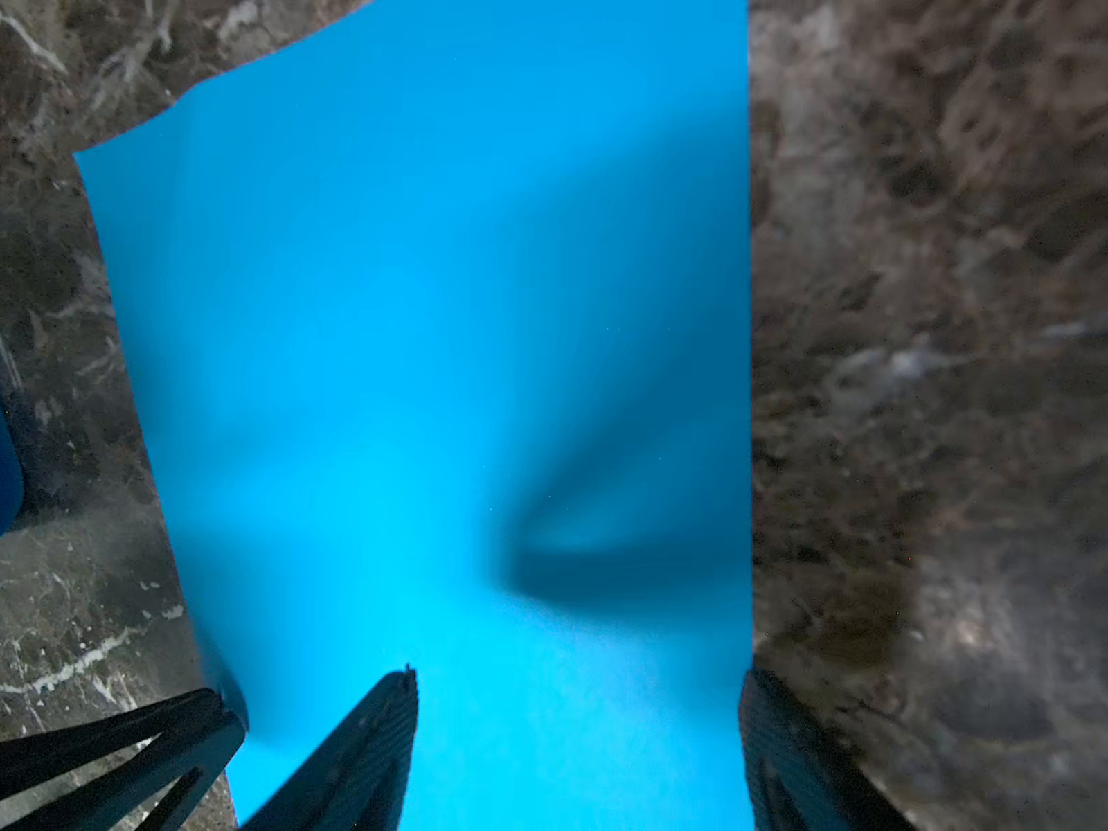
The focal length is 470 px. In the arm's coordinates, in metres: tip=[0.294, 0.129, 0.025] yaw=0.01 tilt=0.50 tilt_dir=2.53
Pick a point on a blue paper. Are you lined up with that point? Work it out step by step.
Blue paper: pixel (425, 226)
Where the gripper would land: (601, 648)
Offset right in the picture ≈ -0.042 m
Offset up in the picture ≈ 0.089 m
Picture right, in the arm's axes = (cos(yaw), sin(yaw)) = (cos(0.01), sin(0.01)) = (1.000, 0.010)
Picture up, in the arm's axes = (-sin(yaw), cos(yaw)) = (-0.010, 1.000)
Move = offset right × picture right + offset up × picture up = -0.042 × (1.000, 0.010) + 0.089 × (-0.010, 1.000) = (-0.043, 0.089) m
Target = tip + move = (0.294, 0.129) + (-0.043, 0.089) = (0.251, 0.218) m
Length of the move = √((-0.043)² + 0.089²) = 0.099 m
Lined up (within 0.02 m)? 0.099 ≥ 0.02, so no
